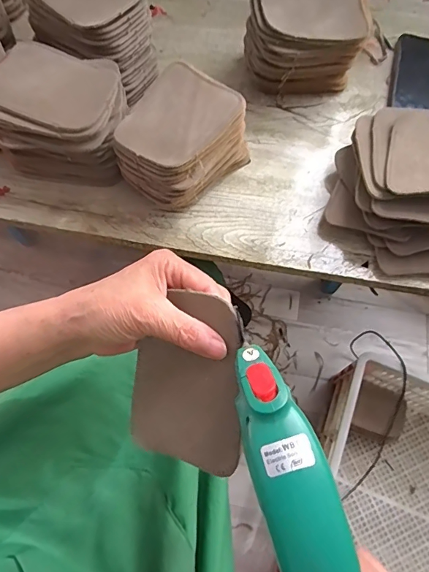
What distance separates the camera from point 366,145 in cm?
43.9

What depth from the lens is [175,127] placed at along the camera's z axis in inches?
15.62

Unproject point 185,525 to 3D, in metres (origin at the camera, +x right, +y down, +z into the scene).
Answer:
(-0.023, 0.193, 0.342)

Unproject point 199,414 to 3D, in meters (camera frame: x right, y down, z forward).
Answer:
(-0.010, 0.086, 0.280)

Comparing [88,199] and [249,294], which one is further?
[249,294]

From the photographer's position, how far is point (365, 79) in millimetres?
552

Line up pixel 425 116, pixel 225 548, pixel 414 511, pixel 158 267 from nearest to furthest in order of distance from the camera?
1. pixel 158 267
2. pixel 225 548
3. pixel 425 116
4. pixel 414 511

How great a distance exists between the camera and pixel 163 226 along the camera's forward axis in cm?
45.3

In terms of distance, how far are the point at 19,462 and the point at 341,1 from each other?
586 millimetres

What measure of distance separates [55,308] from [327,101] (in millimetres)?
441

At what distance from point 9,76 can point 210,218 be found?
0.240 meters

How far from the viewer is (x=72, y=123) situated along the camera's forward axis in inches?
14.90

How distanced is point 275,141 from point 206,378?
339 millimetres

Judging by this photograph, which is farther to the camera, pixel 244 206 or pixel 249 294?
pixel 249 294

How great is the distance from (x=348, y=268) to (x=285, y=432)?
0.860ft

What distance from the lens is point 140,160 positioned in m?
0.382

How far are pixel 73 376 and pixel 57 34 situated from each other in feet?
1.198

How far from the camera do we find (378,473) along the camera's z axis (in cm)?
85.9

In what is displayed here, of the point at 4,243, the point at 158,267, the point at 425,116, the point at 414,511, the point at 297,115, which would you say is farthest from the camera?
the point at 4,243

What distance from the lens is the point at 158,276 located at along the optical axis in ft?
0.946

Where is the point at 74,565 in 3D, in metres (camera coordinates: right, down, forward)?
(-0.118, 0.236, 0.363)

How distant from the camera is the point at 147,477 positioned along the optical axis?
38.4 centimetres

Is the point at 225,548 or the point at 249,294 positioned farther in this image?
the point at 249,294
